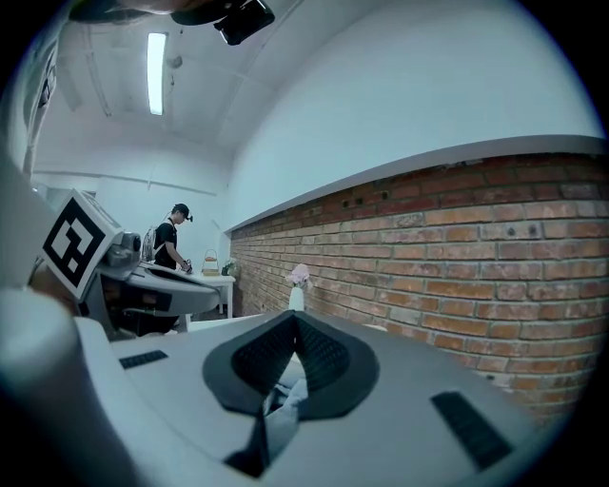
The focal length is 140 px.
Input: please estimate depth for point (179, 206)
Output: 1.566 m.
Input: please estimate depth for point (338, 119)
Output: 0.550 m.
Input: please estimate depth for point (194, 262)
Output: 2.122 m.
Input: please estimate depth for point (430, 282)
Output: 0.368 m.
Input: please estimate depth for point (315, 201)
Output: 0.845 m.
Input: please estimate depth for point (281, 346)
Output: 0.086 m.
